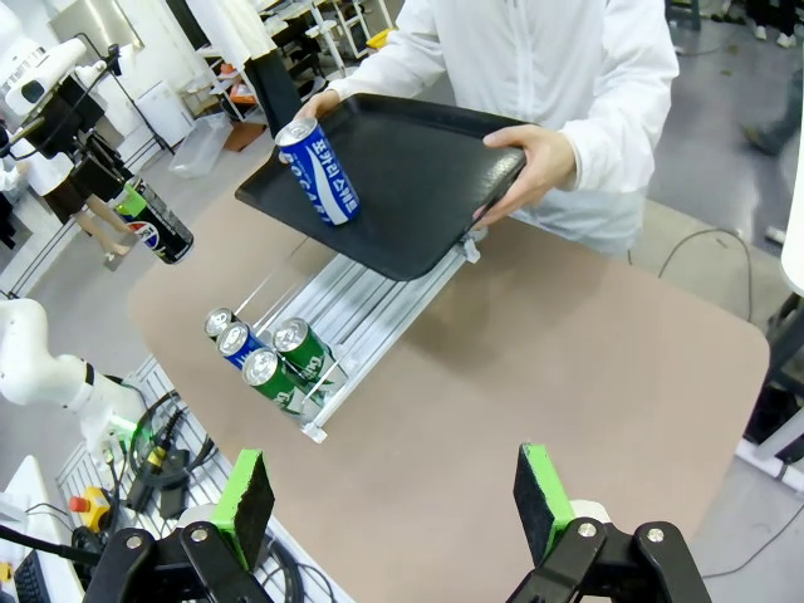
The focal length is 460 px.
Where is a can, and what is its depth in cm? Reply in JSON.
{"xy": [303, 143], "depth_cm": 47.9}
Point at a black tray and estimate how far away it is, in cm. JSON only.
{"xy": [417, 162], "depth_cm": 59.3}
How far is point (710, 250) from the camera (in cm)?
154.2
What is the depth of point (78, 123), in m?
0.351
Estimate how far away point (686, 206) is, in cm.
169.0
